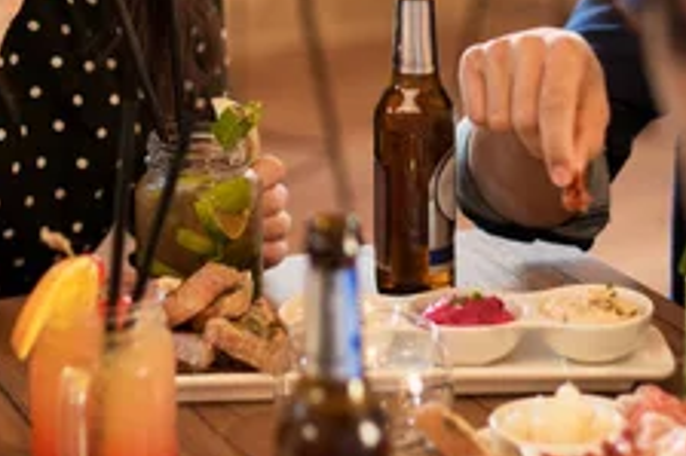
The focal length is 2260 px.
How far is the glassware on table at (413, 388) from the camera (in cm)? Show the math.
Opposite edges: (389, 309), (428, 450)
Physical span ≈ 10.0 cm
Span in pixels = √((428 - 389)² + (450 - 309)²) = 146 px
Distance from the camera = focal length × physical span / span in pixels = 2260 × 10.0 / 146 = 154.8 cm
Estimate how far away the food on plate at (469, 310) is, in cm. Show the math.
Opposite edges: (422, 313), (511, 309)
Physical span ≈ 6.6 cm
Span in pixels = √((511 - 422)² + (313 - 309)²) = 89 px
Distance from the camera = focal length × physical span / span in pixels = 2260 × 6.6 / 89 = 167.6 cm
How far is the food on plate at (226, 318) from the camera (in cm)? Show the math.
Opposite edges: (166, 323), (283, 323)
Physical span ≈ 8.6 cm
Span in pixels = 283 - 166 = 117 px
Distance from the camera = focal length × physical span / span in pixels = 2260 × 8.6 / 117 = 166.1 cm
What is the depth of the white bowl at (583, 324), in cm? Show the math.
Opposite edges: (531, 317), (652, 317)
Physical span ≈ 8.9 cm
Span in pixels = 652 - 531 = 121 px
Distance from the camera = focal length × physical span / span in pixels = 2260 × 8.9 / 121 = 166.2 cm
